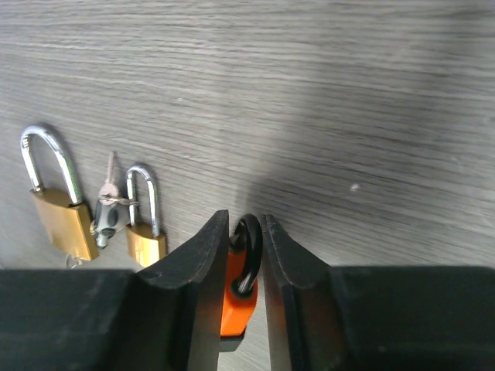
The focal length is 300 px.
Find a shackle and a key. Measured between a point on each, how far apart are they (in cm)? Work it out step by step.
Shackle: at (43, 131), depth ~ 21.7 cm
Key: at (109, 192), depth ~ 19.0 cm
Difference across the image ~ 7.4 cm
Depth difference = 21.7 - 19.0 = 2.7 cm
Straight-line distance = sqrt(difference across the image**2 + depth difference**2) = sqrt(7.4**2 + 2.7**2) = 7.9 cm
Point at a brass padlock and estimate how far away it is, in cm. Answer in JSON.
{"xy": [145, 239], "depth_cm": 19.6}
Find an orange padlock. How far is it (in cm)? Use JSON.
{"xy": [246, 241], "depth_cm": 14.0}
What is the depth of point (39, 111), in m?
0.223
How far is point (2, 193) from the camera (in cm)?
33.0
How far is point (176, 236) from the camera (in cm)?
19.8
